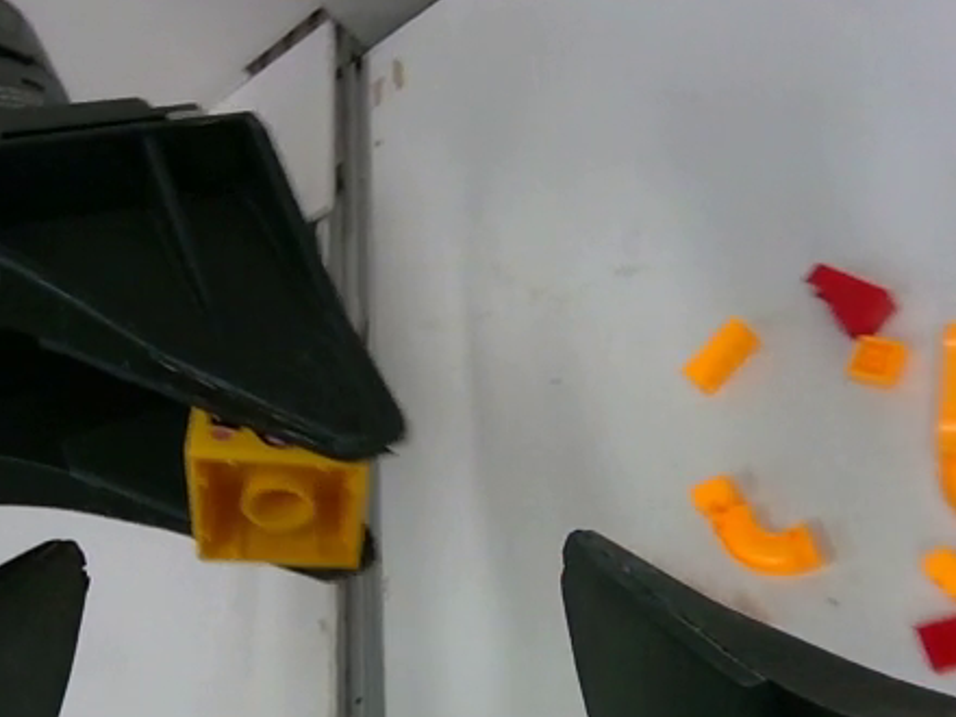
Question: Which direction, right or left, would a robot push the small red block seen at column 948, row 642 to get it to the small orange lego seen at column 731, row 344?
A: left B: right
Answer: A: left

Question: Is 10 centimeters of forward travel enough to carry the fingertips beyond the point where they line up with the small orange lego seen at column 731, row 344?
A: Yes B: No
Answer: B: No

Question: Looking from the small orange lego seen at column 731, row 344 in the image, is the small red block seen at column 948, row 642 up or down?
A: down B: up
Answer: A: down

